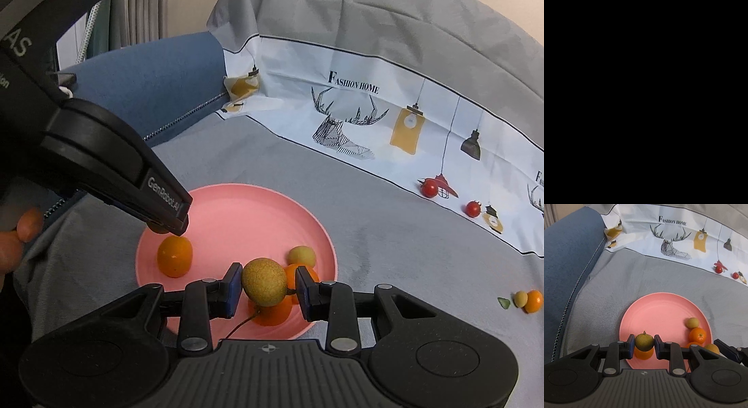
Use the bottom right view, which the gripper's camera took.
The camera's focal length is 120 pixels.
The pink plate seen at 661,311 and the point at 605,335 differ in depth, and the closer of them is the point at 605,335.
The distance separating the pink plate seen at 661,311 and the brownish-green fruit seen at 644,342 is roughly 0.141 metres.
Straight-line distance, the point at 605,335 to the point at 567,300: 0.115 metres.
